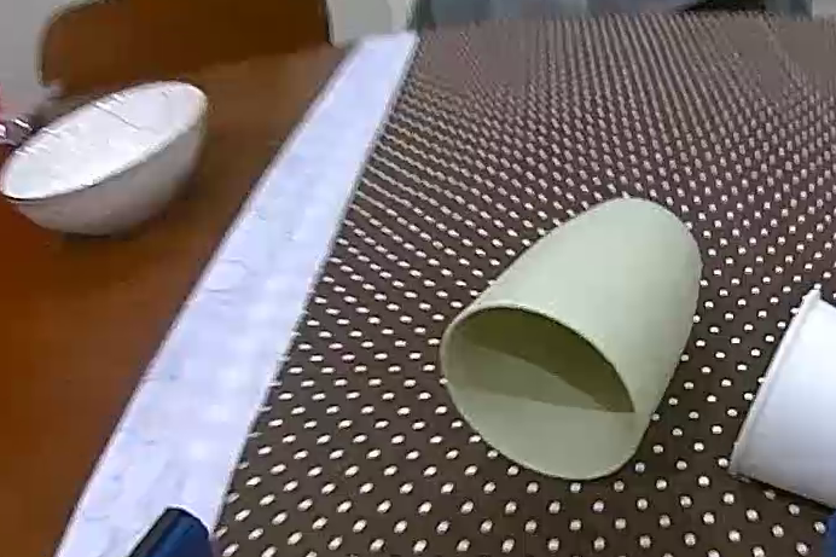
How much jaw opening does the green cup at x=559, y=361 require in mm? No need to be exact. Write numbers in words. seventy millimetres
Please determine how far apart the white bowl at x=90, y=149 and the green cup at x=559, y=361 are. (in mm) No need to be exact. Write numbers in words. four hundred forty-two millimetres
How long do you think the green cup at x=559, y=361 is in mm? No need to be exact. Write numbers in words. one hundred eighteen millimetres
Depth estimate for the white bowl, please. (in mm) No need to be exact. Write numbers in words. five hundred fifteen millimetres
